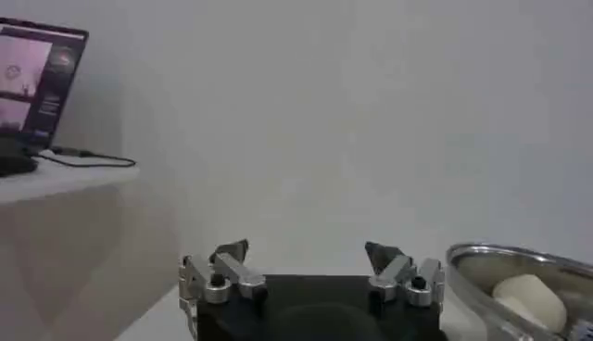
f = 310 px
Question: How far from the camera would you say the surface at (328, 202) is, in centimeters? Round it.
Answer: Close to 65 centimeters.

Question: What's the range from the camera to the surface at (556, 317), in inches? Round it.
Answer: 14 inches or so.

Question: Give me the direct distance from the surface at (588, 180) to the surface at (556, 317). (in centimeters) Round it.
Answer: Approximately 33 centimeters.

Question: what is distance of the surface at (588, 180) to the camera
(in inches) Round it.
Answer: Estimated at 22 inches.

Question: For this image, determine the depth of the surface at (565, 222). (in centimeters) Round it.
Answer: Close to 56 centimeters.

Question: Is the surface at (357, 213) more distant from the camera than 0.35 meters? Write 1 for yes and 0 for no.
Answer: 1

